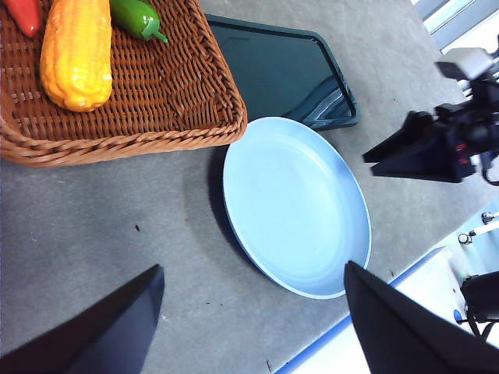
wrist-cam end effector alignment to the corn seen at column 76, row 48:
left 12.7 cm / up 7.5 cm
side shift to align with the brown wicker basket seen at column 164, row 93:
left 8.9 cm
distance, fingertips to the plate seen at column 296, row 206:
27.9 cm
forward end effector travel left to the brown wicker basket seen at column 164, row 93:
24.8 cm
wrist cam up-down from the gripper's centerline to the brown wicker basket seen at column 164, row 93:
up 3.6 cm
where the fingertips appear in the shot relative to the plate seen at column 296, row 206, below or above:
below
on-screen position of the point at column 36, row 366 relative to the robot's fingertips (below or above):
below
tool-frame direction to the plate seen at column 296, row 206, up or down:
down
